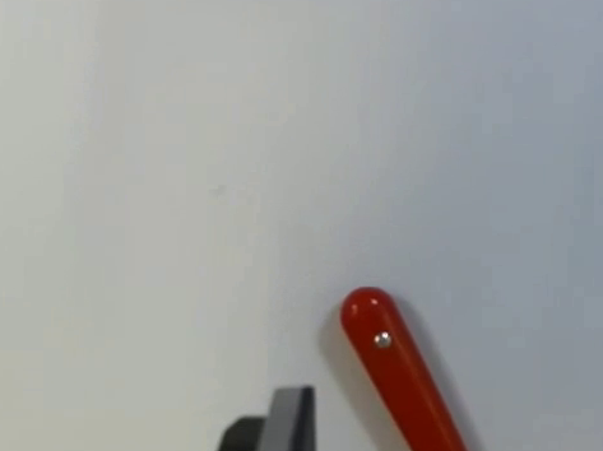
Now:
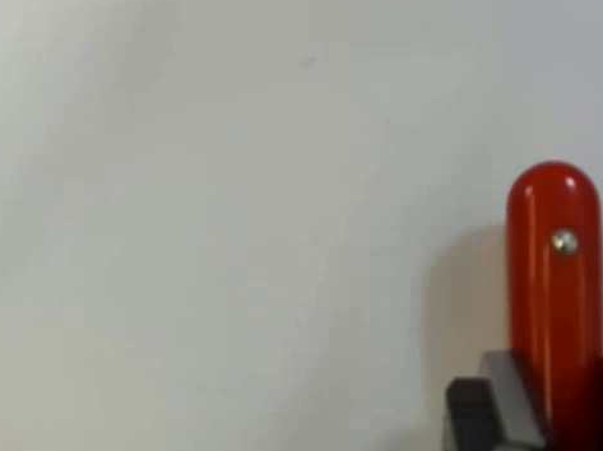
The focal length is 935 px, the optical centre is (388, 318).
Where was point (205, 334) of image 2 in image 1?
[186, 378]
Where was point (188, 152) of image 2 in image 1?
[145, 262]
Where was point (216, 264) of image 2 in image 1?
[182, 333]
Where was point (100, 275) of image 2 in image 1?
[110, 352]
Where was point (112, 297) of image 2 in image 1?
[122, 365]
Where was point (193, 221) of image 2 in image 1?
[160, 307]
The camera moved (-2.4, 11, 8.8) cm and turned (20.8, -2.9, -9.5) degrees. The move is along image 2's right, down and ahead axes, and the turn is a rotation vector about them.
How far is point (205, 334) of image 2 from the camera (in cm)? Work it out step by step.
Match in image 1: (186, 378)
Lens distortion: small
Without the rotation = (186, 378) rotated by (-20.8, 2.9, 9.5) degrees = (182, 704)
Shift in y = 704 - 334 = 370 px
Pixels from centre = 704 - 318 = 386 px
Depth = (focal length × move down - pixels from centre × move ahead) / shift = (935 × 11 - 386 × 8.8) / 370 = (10285 - 3396.8) / 370 = 6888.2 / 370 = 18.6 cm
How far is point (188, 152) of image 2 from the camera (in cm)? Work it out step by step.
Match in image 1: (145, 262)
Lens distortion: small
Without the rotation = (145, 262) rotated by (-20.8, 2.9, 9.5) degrees = (171, 570)
Shift in y = 570 - 152 = 418 px
Pixels from centre = 570 - 318 = 252 px
Depth = (focal length × move down - pixels from centre × move ahead) / shift = (935 × 11 - 252 × 8.8) / 418 = (10285 - 2217.6) / 418 = 8067.4 / 418 = 19.3 cm
